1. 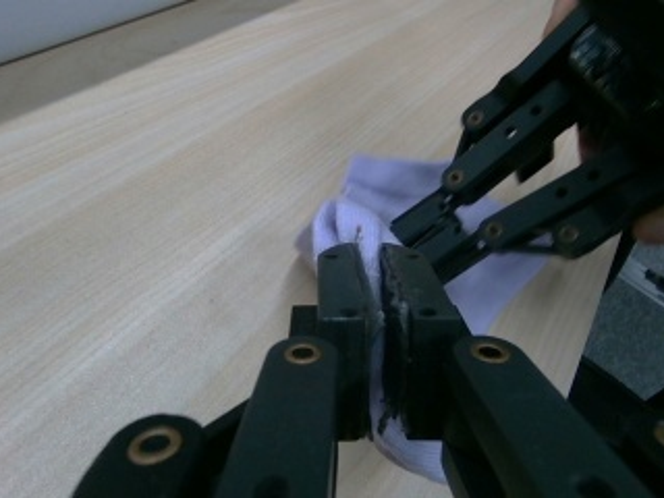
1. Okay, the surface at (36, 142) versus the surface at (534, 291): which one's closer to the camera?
Pretty sure it's the surface at (36, 142).
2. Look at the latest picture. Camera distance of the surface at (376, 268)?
Close to 100 millimeters.
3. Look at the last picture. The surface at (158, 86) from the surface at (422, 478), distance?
Best guess: 205 millimeters.
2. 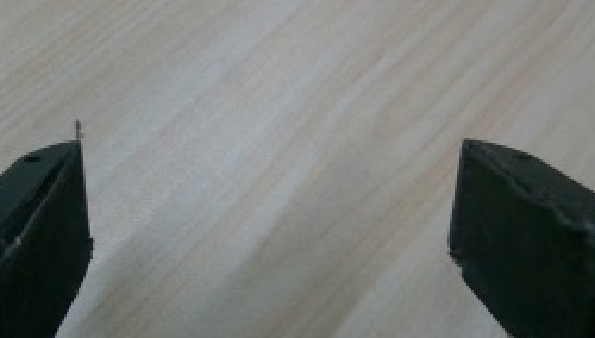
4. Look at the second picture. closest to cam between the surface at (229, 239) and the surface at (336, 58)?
The surface at (229, 239) is in front.
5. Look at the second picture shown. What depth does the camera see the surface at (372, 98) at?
Depth: 149 millimeters.
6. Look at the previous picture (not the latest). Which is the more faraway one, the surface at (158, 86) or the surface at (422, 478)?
Probably the surface at (158, 86).
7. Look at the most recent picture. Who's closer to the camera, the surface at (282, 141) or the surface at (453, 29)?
The surface at (282, 141).
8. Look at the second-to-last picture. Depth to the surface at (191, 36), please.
I'd estimate 249 millimeters.
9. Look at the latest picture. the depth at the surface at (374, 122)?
The surface at (374, 122) sits about 146 millimeters away.
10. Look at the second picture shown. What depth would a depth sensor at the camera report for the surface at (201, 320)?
The camera is 116 millimeters from the surface at (201, 320).
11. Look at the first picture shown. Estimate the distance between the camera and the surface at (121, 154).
The camera is 187 millimeters from the surface at (121, 154).
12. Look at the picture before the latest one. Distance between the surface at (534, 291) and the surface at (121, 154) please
Close to 194 millimeters.
